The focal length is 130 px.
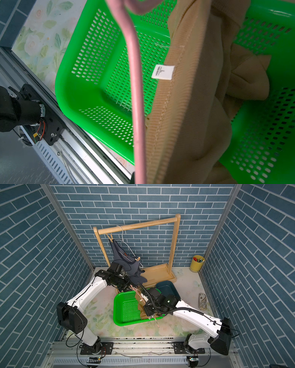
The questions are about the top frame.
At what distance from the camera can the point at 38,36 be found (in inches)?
15.68

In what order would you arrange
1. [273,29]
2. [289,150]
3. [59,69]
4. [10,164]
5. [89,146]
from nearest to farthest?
[289,150] → [273,29] → [59,69] → [89,146] → [10,164]

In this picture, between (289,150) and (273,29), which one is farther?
(273,29)

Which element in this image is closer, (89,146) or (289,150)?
(289,150)

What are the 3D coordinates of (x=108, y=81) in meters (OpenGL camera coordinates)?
(-0.098, 0.023, -0.317)

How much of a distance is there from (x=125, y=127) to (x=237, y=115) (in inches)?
8.39

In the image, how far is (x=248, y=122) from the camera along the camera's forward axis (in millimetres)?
234

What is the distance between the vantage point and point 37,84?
37.1cm

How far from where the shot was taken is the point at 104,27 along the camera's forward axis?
0.907 feet

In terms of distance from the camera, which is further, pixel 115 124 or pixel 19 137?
pixel 19 137

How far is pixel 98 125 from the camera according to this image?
21.2 cm

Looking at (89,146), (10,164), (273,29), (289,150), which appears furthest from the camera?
(10,164)

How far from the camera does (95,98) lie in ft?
0.975

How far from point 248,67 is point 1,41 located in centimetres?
72.3

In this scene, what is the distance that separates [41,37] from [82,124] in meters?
0.355

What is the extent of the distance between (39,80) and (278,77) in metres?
0.558

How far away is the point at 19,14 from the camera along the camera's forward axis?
1.459ft

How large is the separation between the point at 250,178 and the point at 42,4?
2.124 feet

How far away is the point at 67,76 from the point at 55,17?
0.265 metres

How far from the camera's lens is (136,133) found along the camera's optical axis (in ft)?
0.200

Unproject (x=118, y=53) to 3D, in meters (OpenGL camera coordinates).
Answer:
(-0.072, 0.087, -0.320)

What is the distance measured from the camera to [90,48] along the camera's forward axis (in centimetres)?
26.5

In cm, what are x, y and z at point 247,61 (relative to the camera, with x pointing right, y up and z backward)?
(16.2, 4.5, -22.7)
